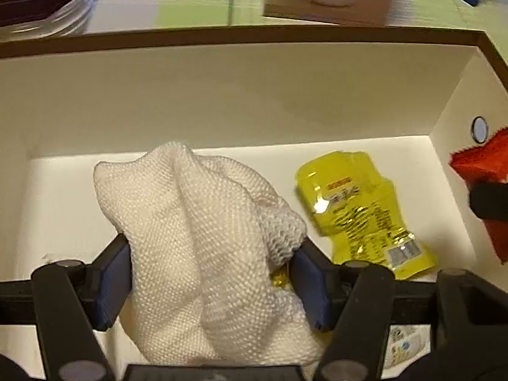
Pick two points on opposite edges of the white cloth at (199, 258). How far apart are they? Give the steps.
Real size: about 4.7 cm
Opposite edges: (132, 268), (300, 244)
Size in the image = sqrt((300 - 132)^2 + (268 - 244)^2) = 170 px
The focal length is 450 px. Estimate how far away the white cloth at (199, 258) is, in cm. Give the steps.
Depth = focal length * real size / size in the image = 450 * 4.7 / 170 = 12.4 cm
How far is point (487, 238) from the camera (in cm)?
26.7
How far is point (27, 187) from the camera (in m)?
0.302
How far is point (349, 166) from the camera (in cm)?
29.9
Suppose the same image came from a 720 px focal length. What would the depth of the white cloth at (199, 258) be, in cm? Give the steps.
Depth = focal length * real size / size in the image = 720 * 4.7 / 170 = 19.9 cm
